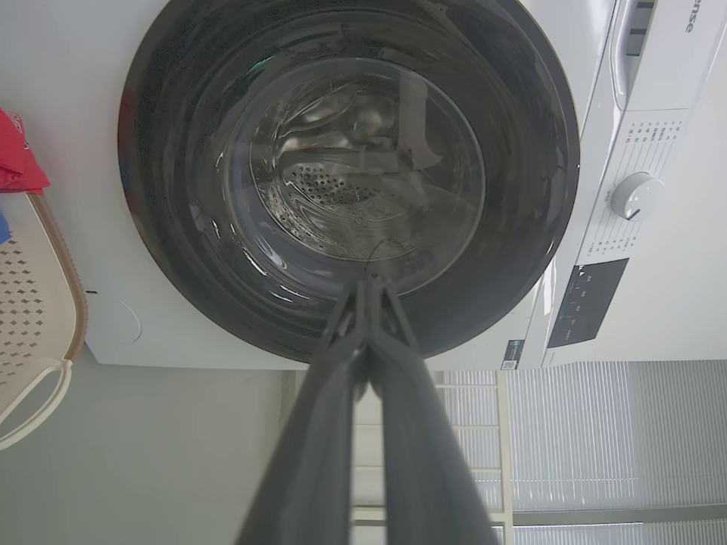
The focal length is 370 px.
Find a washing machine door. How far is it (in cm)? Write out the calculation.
Position in the image: (167, 190)
Edge pixels: (123, 181), (573, 181)
Size in the image = 573 - 123 = 450 px
Physical size ≈ 47.8 cm
Depth = focal length * physical size / size in the image = 370 * 47.8 / 450 = 39.3 cm
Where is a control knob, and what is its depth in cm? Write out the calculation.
Position in the image: (634, 195)
Edge pixels: (622, 217), (647, 172)
Size in the image = sqrt((647 - 622)^2 + (217 - 172)^2) = 51 px
Physical size ≈ 5.8 cm
Depth = focal length * physical size / size in the image = 370 * 5.8 / 51 = 42.1 cm
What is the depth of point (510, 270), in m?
0.447
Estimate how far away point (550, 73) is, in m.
0.340
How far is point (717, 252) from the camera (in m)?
0.514
